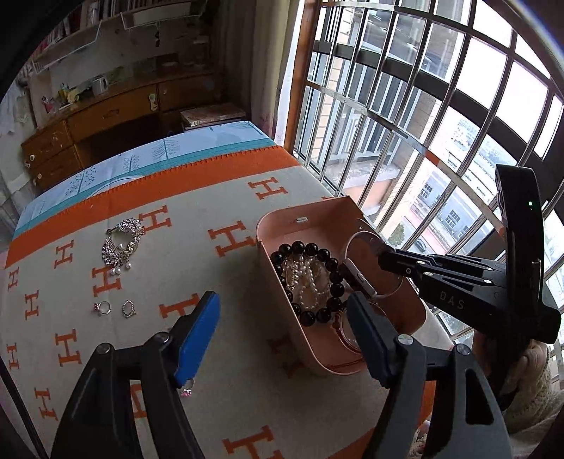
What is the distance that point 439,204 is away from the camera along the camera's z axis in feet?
1.507

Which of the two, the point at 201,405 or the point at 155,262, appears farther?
the point at 155,262

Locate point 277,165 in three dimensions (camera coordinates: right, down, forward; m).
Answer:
(-0.005, -0.131, 0.368)

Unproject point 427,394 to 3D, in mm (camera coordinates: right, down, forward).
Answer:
(169, 179, 158)

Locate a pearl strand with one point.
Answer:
(310, 279)

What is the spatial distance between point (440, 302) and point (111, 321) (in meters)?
0.297

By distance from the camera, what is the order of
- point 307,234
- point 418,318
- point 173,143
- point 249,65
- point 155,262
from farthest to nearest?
point 249,65, point 173,143, point 307,234, point 155,262, point 418,318

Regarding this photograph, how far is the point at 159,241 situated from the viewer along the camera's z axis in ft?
0.799

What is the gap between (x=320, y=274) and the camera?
231 millimetres

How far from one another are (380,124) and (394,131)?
65 millimetres

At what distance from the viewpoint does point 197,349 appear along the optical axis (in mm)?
79

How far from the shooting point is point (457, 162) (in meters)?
0.373

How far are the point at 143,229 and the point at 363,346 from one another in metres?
0.284

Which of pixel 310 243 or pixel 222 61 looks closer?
pixel 310 243

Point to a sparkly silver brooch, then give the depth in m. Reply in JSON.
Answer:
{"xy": [122, 242], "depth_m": 0.233}

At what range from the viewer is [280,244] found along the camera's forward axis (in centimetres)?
25.5

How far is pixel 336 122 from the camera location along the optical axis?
2.293 ft

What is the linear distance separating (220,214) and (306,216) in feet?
0.376

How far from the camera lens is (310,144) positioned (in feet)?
2.936
